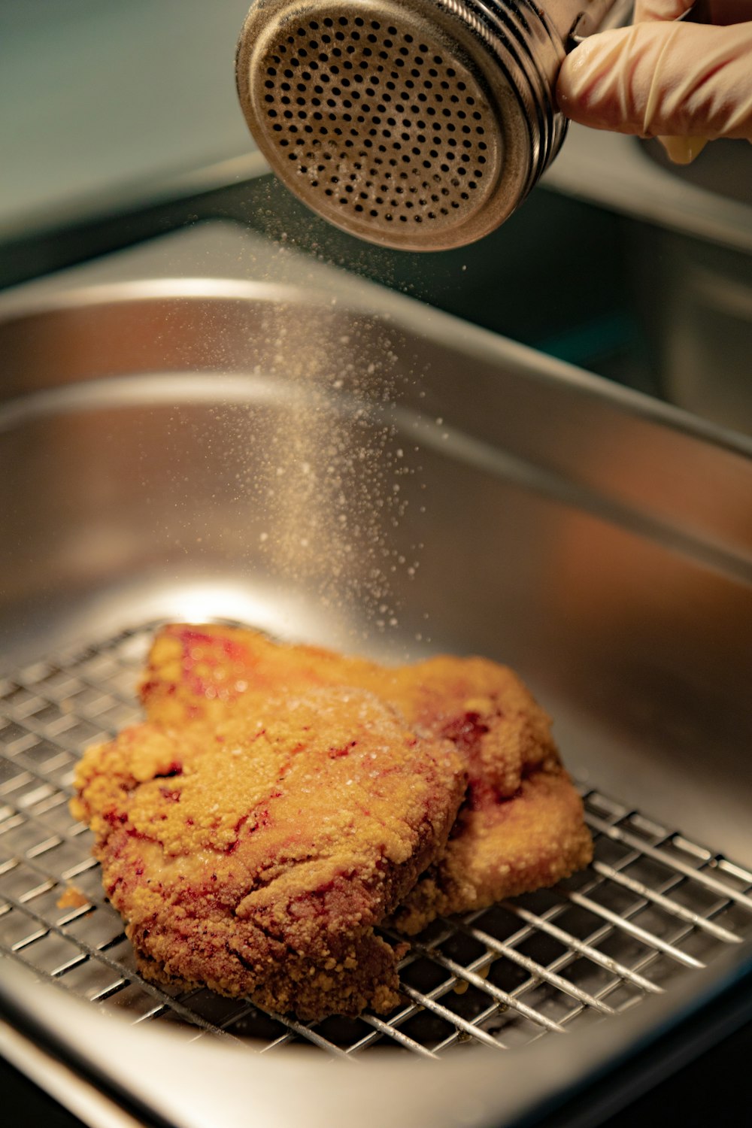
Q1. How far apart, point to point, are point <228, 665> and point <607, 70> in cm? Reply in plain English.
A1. A string stretched from point <228, 665> to point <607, 70> would measure 19.9 cm.

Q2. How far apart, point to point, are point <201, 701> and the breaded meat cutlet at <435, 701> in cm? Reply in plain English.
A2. A string stretched from point <201, 701> to the breaded meat cutlet at <435, 701> would measure 6.2 cm.

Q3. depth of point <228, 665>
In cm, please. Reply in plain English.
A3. Looking through the camera, point <228, 665> is about 53.9 cm away.

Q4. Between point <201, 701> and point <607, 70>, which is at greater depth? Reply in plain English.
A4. In terms of distance to the camera, between point <201, 701> and point <607, 70> the larger belongs to point <201, 701>.

